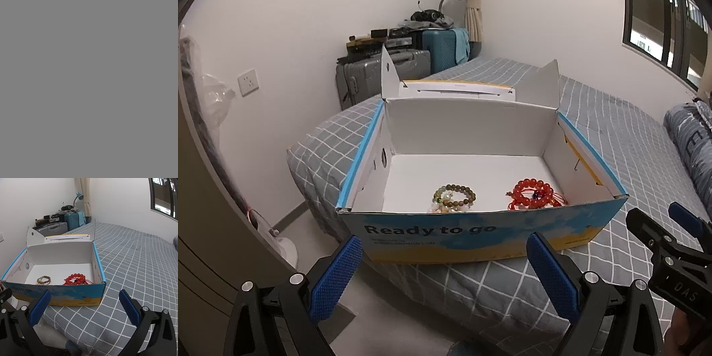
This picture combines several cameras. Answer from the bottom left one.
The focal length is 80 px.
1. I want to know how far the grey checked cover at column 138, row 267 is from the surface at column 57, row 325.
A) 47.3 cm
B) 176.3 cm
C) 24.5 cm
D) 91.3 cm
A
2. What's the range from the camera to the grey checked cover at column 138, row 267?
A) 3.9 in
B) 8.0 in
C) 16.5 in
C
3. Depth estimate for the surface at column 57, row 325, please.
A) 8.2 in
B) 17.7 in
A
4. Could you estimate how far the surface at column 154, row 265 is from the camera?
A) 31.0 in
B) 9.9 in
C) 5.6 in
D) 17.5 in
D
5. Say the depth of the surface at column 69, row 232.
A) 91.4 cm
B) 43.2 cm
A
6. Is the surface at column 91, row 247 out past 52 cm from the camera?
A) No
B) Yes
A
